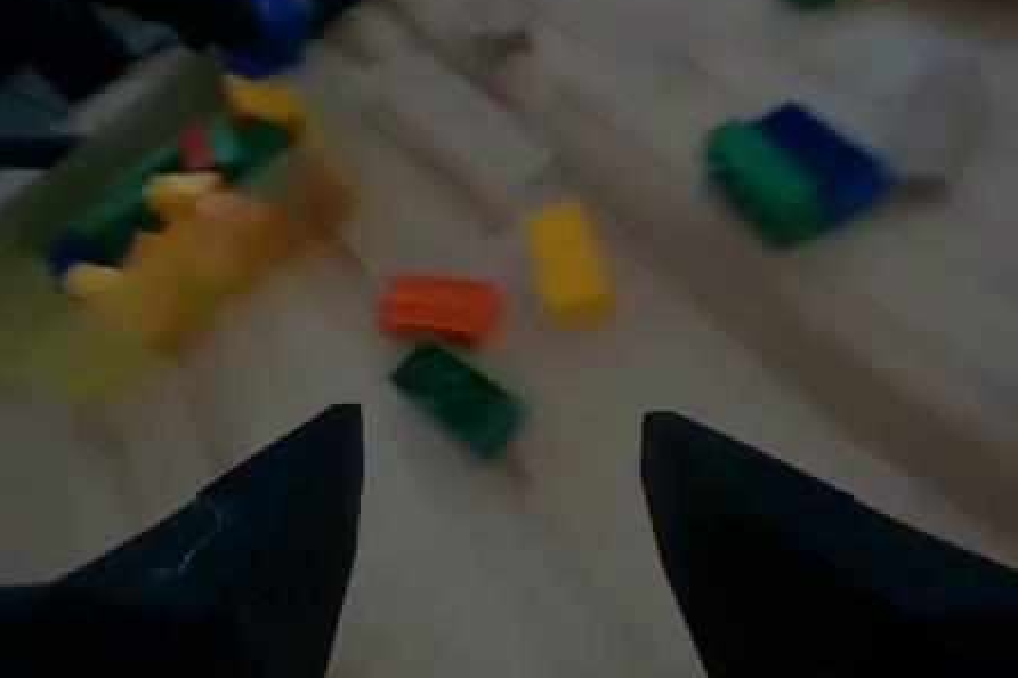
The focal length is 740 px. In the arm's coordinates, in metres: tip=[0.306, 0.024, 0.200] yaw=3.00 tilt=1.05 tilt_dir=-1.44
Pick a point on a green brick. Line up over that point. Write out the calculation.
Green brick: at (761, 179)
Where the gripper would land: (725, 675)
Offset right in the image ~ 0.063 m
Offset up in the image ~ 0.198 m
Image right, in the arm's axes = (cos(yaw), sin(yaw)) = (cos(3.00), sin(3.00)) = (-0.990, 0.141)
Image up, in the arm's axes = (-sin(yaw), cos(yaw)) = (-0.141, -0.990)
Move = offset right * image right + offset up * image up = 0.063 * (-0.990, 0.141) + 0.198 * (-0.141, -0.990) = (-0.090, -0.187) m
Goal = tip + move = (0.306, 0.024) + (-0.090, -0.187) = (0.216, -0.163) m
Distance to move = sqrt((-0.090)**2 + (-0.187)**2) = 0.208 m
Lined up already (within 0.02 m)? 0.208 >= 0.02, so no
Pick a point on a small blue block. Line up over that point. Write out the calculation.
Small blue block: at (847, 170)
Where the gripper would land: (725, 675)
Offset right in the image ~ 0.098 m
Offset up in the image ~ 0.197 m
Image right, in the arm's axes = (cos(yaw), sin(yaw)) = (cos(3.00), sin(3.00)) = (-0.990, 0.141)
Image up, in the arm's axes = (-sin(yaw), cos(yaw)) = (-0.141, -0.990)
Move = offset right * image right + offset up * image up = 0.098 * (-0.990, 0.141) + 0.197 * (-0.141, -0.990) = (-0.125, -0.181) m
Goal = tip + move = (0.306, 0.024) + (-0.125, -0.181) = (0.181, -0.157) m
Distance to move = sqrt((-0.125)**2 + (-0.181)**2) = 0.220 m
Lined up already (within 0.02 m)? 0.220 >= 0.02, so no
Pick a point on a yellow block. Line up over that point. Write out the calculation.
Yellow block: at (574, 284)
Where the gripper would land: (725, 675)
Offset right in the image ~ -0.032 m
Offset up in the image ~ 0.174 m
Image right, in the arm's axes = (cos(yaw), sin(yaw)) = (cos(3.00), sin(3.00)) = (-0.990, 0.141)
Image up, in the arm's axes = (-sin(yaw), cos(yaw)) = (-0.141, -0.990)
Move = offset right * image right + offset up * image up = -0.032 * (-0.990, 0.141) + 0.174 * (-0.141, -0.990) = (0.007, -0.177) m
Goal = tip + move = (0.306, 0.024) + (0.007, -0.177) = (0.313, -0.153) m
Distance to move = sqrt(0.007**2 + (-0.177)**2) = 0.177 m
Lined up already (within 0.02 m)? 0.177 >= 0.02, so no
